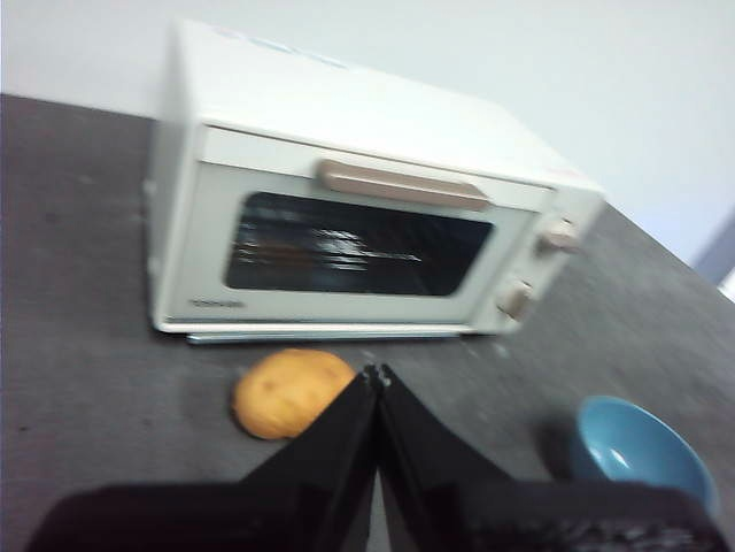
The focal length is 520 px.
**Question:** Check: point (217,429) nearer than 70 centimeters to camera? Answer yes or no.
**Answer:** yes

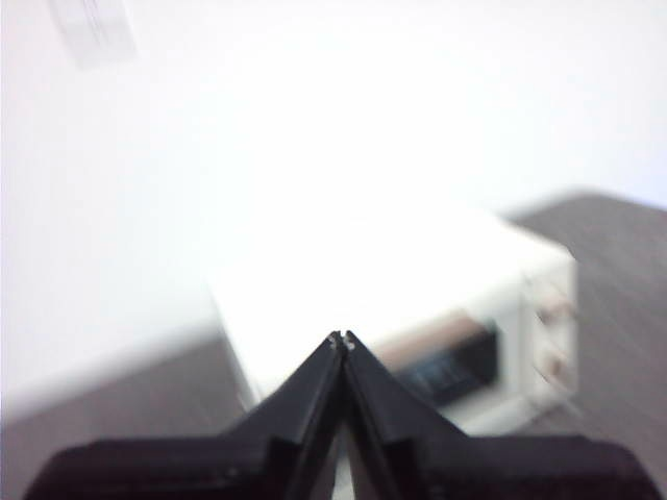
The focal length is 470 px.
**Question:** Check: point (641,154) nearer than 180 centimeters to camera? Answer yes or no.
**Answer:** yes

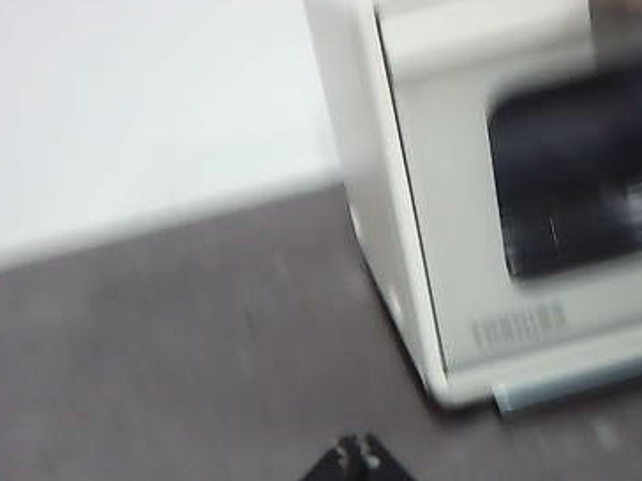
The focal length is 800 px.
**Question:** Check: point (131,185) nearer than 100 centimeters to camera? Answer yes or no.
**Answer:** yes

